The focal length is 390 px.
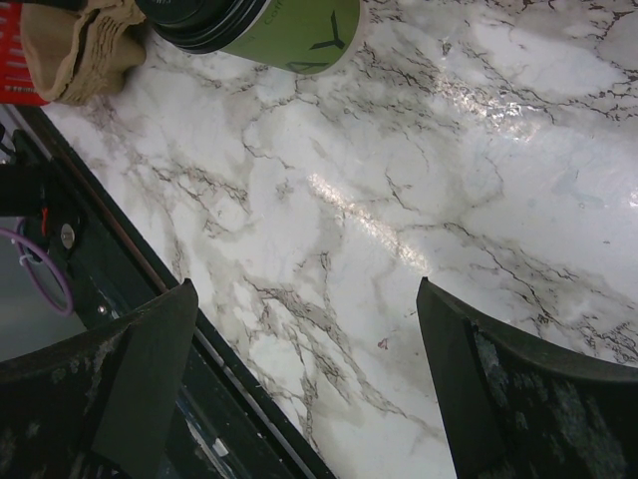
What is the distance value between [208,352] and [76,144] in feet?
0.974

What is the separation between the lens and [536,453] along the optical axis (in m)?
0.069

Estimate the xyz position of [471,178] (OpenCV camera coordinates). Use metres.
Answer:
(0.084, -0.036, 0.221)

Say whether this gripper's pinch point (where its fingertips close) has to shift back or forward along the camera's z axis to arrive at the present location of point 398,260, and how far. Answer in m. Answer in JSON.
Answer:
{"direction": "forward", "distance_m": 0.099}

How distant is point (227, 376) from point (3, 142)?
499mm

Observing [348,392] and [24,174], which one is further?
[24,174]

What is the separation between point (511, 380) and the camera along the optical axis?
7.6cm

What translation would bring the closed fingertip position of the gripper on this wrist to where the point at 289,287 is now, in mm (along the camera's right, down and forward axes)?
(-18, 15, 147)

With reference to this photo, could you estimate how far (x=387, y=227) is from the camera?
0.820 feet

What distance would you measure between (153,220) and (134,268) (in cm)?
6.5

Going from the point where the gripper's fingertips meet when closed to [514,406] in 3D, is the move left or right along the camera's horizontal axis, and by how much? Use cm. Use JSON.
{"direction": "right", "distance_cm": 4.4}

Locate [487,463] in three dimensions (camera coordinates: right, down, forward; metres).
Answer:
(0.038, 0.050, 0.088)

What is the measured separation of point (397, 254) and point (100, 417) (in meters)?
0.192

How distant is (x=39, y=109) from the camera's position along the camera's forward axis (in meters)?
0.497

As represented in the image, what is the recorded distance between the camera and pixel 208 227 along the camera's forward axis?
339 mm

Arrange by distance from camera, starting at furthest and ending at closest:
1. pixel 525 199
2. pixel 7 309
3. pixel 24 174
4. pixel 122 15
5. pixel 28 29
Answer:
1. pixel 7 309
2. pixel 24 174
3. pixel 28 29
4. pixel 122 15
5. pixel 525 199

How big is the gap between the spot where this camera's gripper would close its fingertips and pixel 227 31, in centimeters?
12.0

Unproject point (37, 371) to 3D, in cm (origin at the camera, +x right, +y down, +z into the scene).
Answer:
(-5.2, 2.4, 7.0)

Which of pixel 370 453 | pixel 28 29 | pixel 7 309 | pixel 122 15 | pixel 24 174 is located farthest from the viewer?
pixel 7 309

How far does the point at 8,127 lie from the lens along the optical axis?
1.779 ft

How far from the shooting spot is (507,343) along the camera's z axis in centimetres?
8.6

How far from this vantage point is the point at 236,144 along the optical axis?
12.38 inches

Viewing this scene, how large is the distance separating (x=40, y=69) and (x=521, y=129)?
1.316ft

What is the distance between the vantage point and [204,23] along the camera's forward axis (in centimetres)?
16.9

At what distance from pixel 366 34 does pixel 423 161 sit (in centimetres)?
9.1

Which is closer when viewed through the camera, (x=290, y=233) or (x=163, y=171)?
(x=290, y=233)

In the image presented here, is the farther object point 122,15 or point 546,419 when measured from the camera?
point 122,15
